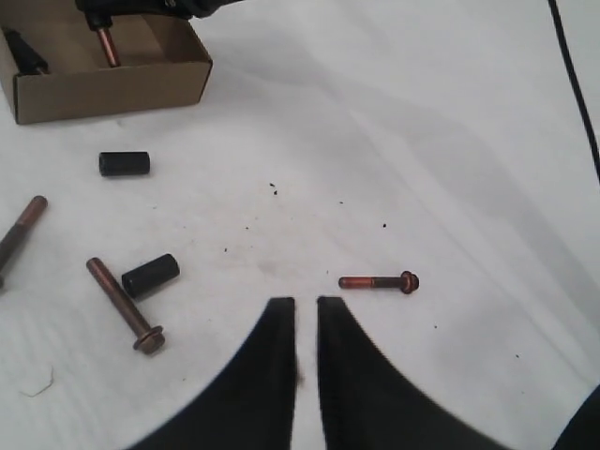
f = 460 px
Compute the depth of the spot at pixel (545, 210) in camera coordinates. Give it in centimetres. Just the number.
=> 57.5
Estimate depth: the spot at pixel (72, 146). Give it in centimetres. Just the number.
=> 35.3
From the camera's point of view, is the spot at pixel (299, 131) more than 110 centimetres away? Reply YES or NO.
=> NO
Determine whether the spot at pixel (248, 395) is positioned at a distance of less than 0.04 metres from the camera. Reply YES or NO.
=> NO
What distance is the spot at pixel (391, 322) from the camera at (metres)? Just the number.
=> 0.382
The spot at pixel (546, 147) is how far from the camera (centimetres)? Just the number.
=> 67.1
